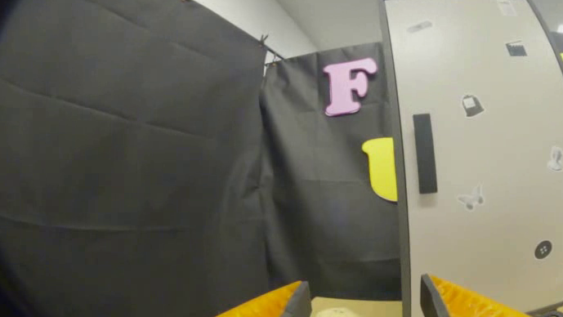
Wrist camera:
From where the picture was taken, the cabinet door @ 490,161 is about 0.343 m away.
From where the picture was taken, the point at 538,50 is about 0.298 m away.
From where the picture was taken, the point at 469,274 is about 0.335 m away.
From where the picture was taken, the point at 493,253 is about 0.320 m away.
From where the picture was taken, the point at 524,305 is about 0.259 m away.
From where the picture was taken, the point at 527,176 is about 0.305 m away.
